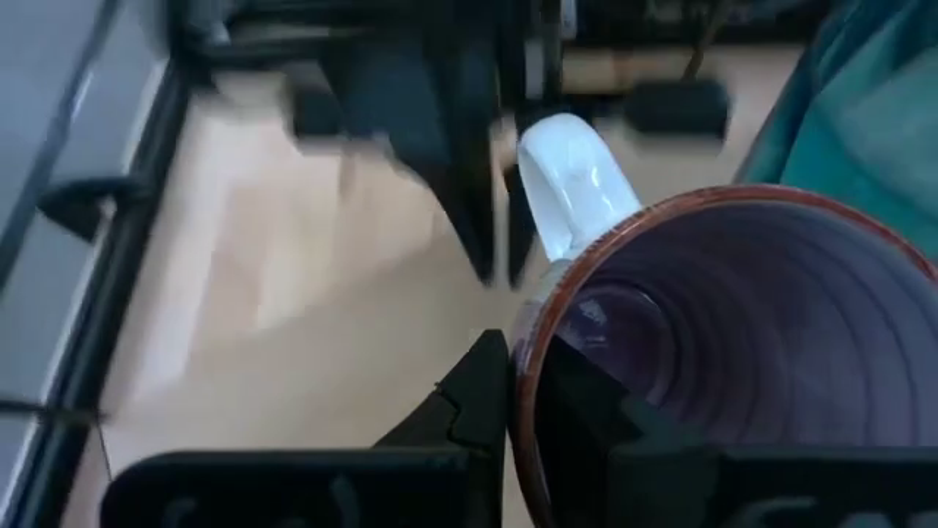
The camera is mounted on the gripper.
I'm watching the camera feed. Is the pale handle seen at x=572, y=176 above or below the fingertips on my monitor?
Above.

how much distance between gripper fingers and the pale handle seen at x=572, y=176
0.041 metres.

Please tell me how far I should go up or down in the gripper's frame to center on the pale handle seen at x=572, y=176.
Up by 0.039 metres.

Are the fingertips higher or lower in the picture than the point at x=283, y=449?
Higher.

